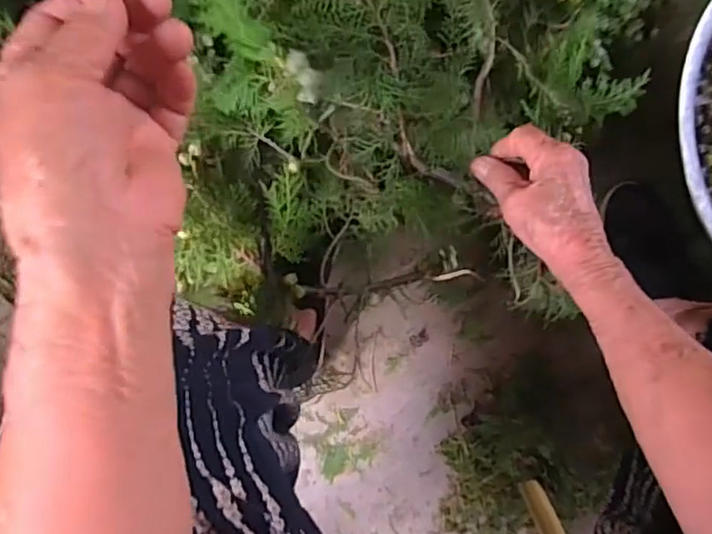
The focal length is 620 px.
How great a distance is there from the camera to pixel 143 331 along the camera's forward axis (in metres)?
0.26

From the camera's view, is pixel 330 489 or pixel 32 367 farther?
pixel 330 489

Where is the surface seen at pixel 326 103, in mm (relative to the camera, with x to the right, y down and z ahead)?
(-22, -133, 502)

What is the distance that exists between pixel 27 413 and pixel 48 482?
2.6 centimetres

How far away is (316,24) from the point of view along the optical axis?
481 mm

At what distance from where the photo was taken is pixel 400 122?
0.48m

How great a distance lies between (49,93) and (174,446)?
146mm

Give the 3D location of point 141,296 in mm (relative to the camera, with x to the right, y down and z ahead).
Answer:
(-82, 11, 255)

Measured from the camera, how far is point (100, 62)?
26.7cm

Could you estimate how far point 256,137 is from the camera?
585mm

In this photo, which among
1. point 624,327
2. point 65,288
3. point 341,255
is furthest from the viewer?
point 341,255

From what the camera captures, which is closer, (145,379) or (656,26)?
(145,379)

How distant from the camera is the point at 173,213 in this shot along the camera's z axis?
0.27m

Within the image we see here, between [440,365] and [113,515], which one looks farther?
[440,365]

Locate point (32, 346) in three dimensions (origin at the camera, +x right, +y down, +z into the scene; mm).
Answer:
(-115, 28, 243)

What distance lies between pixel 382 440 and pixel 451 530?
0.14 metres

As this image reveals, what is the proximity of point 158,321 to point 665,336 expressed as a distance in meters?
0.28

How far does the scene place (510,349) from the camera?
752mm

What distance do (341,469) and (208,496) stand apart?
0.46 metres

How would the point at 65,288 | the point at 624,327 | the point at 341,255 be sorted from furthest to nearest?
the point at 341,255 → the point at 624,327 → the point at 65,288

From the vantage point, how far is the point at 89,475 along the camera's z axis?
0.802ft

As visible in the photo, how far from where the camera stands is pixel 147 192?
0.867ft
